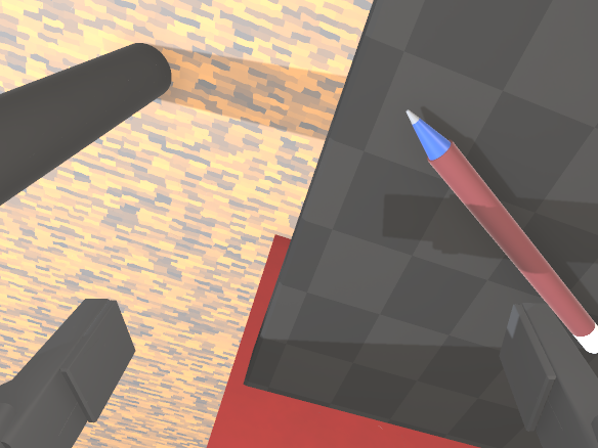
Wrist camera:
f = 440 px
Need depth of the pen from the camera. Measure in metres. Answer in a sentence. Answer: Its depth is about 0.170m.
Which direction and how far sideways to align the fingertips with the surface at (577, 172)? Measure in metres. Tell me briefly. Answer: Around 0.094m right.
How much approach distance remains between the fingertips and the surface at (353, 400)? Measure in metres. Tell me briefly. Answer: About 0.075m, forward only.
Determine if the end effector, advanced 0.05m along its pointing direction, would still be short of the surface at (577, 172). (Y/N) Answer: Y.
